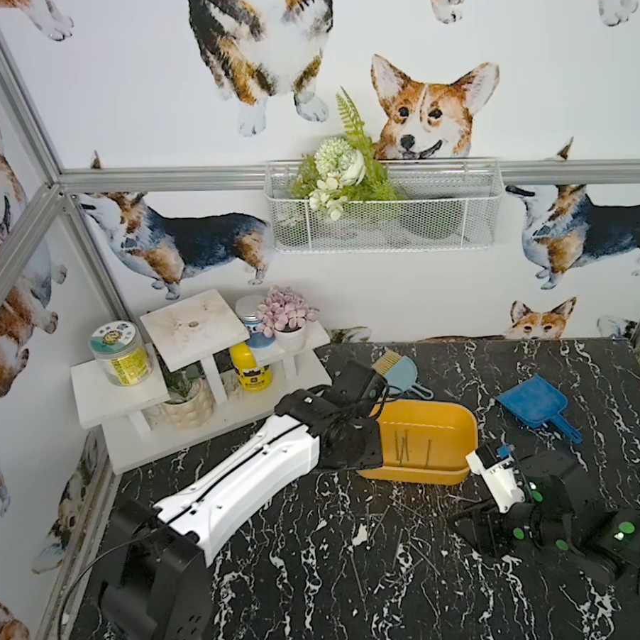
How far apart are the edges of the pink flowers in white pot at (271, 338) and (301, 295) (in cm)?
9.4
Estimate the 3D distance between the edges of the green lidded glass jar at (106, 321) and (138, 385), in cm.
12.3
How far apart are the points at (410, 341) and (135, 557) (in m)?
0.872
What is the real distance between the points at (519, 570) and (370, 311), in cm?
64.2
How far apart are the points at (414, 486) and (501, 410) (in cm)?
26.8
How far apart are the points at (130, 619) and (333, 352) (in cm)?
82.7
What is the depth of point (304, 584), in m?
0.885
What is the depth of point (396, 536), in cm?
93.9
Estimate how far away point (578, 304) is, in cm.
120.7
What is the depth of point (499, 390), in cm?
115.8
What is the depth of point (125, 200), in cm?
98.8
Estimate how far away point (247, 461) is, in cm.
53.5
